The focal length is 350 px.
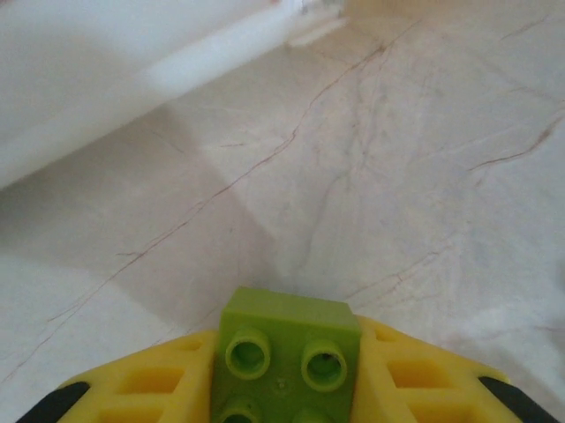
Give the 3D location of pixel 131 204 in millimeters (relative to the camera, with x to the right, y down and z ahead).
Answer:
(-45, -2, 107)

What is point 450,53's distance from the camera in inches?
3.97

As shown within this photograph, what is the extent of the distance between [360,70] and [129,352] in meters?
0.113

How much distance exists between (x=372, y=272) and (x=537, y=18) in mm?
88

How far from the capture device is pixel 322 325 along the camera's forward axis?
0.076 m

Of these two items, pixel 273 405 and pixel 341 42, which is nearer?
pixel 273 405

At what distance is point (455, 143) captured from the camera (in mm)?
102

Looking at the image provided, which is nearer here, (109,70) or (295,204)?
(109,70)

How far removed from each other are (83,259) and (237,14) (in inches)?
3.39

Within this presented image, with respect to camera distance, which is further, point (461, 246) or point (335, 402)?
point (461, 246)

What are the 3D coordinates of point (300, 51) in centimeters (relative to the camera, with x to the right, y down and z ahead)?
(0.7, -4.8, 10.3)

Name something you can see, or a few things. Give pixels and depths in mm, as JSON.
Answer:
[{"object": "lime green lego", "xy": [287, 328], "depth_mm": 76}]

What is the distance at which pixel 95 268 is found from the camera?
0.356 feet

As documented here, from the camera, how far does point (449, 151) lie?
0.102 m

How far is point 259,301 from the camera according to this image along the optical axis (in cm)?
8.8

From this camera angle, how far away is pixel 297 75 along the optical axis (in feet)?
0.340

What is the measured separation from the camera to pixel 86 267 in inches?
4.28

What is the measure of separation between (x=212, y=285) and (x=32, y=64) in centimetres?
7.1
